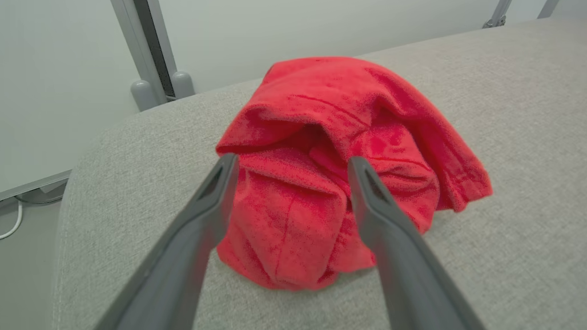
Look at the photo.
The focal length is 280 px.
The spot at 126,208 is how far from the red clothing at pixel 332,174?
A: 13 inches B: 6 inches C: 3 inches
B
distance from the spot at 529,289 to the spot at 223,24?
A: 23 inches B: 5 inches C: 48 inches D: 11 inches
A
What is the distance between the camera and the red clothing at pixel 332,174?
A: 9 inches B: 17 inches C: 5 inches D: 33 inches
C
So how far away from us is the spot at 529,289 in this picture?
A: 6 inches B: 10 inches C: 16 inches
A
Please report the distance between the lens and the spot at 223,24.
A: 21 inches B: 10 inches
A
